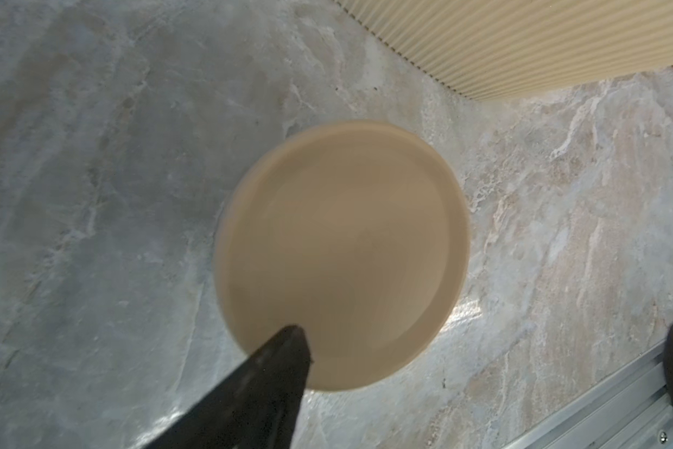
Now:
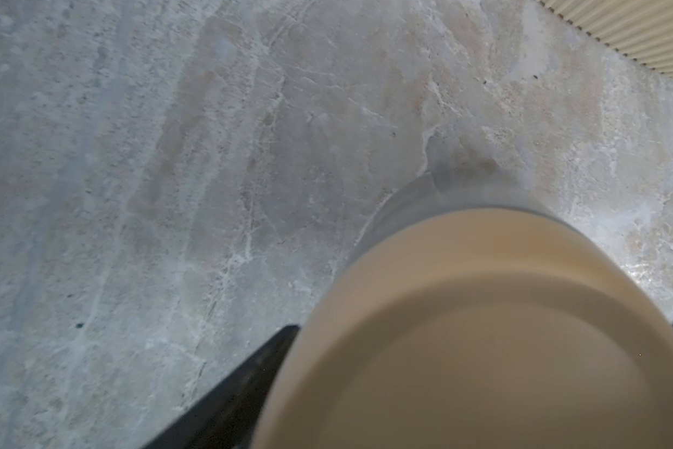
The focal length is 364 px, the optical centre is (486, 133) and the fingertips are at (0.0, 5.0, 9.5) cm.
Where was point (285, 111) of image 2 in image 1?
[147, 97]
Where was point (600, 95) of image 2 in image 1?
[421, 105]
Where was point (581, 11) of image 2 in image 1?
[406, 45]
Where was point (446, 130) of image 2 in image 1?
[304, 122]
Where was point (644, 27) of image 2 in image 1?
[445, 57]
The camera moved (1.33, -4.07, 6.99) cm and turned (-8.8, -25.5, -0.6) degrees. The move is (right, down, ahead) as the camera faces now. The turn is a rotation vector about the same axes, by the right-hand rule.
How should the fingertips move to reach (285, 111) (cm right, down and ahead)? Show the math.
Same point in image 1: (147, 97)
Lens distortion: small
With the camera's turn undone = (147, 97) rotated by (8.8, 25.5, 0.6) degrees = (368, 52)
Disparity in x = 368 - 285 = 83 px
Pixels from centre = 368 - 486 = -118 px
Depth = (focal length · move right - pixels from centre · move ahead) / disparity = (364 · 1.33 - (-118) · 6.99) / 83 = (484.12 - (-824.82)) / 83 = 1308.94 / 83 = 15.8 cm
Right of the camera = (x - centre x) · depth / focal length = (285 - 486) · 15.8 / 364 = -8.7 cm
Down from the camera = (y - centre y) · depth / focal length = (111 - 133) · 15.8 / 364 = -1.0 cm
Offset = (right, down, depth) - fingertips = (-8.7, -1.0, 15.8) - (0.0, 5.0, 9.5) = (-8.7, -6.0, 6.3) cm
Between the fingers? no
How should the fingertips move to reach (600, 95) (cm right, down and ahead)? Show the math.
Same point in image 1: (421, 105)
Lens distortion: small
With the camera's turn undone = (421, 105) rotated by (8.8, 25.5, 0.6) degrees = (587, 46)
Disparity in y = 46 - 95 = -49 px
Pixels from centre = 46 - 133 = -87 px
Depth = (focal length · move down - pixels from centre · move ahead) / disparity = (364 · (-4.07) - (-87) · 6.99) / (-49) = (-1481.48 - (-608.13)) / (-49) = -873.35 / (-49) = 17.8 cm
Right of the camera ≈ 5.6 cm
Down from the camera ≈ -1.7 cm
Offset = (right, down, depth) - fingertips = (5.6, -1.7, 17.8) - (0.0, 5.0, 9.5) = (5.6, -6.7, 8.3) cm
Between the fingers? no
